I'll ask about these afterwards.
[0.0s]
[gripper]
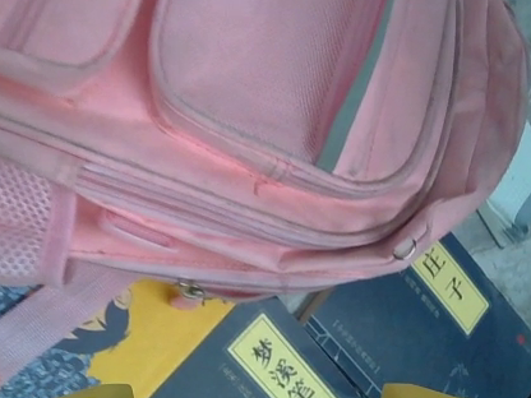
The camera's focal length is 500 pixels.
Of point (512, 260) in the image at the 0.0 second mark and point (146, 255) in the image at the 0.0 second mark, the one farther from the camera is point (512, 260) in the image at the 0.0 second mark.
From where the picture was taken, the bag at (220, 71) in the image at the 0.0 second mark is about 22.2 cm away.
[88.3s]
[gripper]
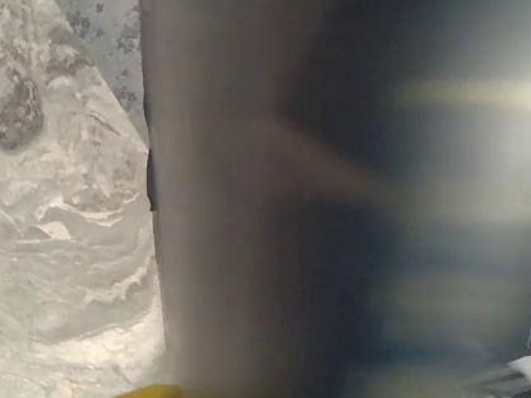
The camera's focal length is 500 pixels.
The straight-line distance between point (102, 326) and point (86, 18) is 44.6 cm.
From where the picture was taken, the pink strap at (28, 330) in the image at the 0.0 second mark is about 22.8 cm away.
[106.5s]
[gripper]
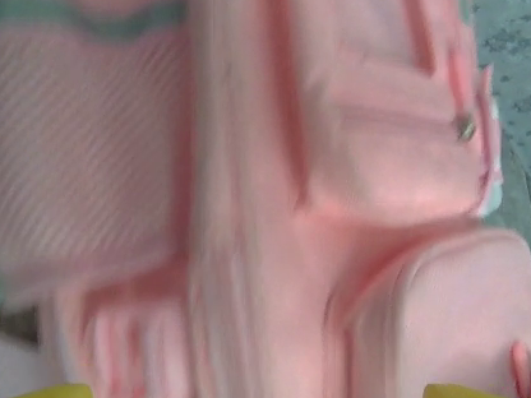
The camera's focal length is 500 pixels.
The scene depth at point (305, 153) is 16.0 cm.
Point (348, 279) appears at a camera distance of 17.6 cm.
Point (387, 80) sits 18.4 cm from the camera.
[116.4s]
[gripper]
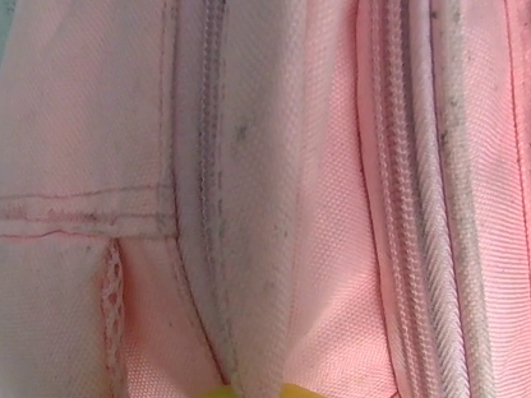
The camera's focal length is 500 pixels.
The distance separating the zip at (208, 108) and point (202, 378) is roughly 4.9 cm.
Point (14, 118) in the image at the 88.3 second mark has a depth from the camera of 47.5 cm.
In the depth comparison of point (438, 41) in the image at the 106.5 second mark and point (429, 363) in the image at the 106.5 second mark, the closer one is point (429, 363) in the image at the 106.5 second mark.
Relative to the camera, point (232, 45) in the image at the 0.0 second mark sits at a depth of 22.8 cm.
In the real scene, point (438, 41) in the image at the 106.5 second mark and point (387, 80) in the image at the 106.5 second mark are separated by 4.5 cm, point to point.
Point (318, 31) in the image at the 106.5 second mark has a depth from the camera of 16.2 cm.
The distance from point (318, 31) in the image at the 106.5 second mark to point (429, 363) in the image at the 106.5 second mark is 12.2 cm.
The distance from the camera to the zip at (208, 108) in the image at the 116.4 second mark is 8.0 cm.
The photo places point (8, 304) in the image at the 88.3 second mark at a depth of 38.3 cm.
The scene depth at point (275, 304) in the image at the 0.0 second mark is 29.9 cm.
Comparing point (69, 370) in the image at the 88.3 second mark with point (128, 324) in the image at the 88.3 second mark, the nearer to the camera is point (69, 370) in the image at the 88.3 second mark.
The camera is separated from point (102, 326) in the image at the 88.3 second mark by 45.9 cm.
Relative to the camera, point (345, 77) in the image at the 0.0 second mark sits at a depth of 24.4 cm.
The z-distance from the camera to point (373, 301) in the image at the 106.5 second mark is 17.0 cm.
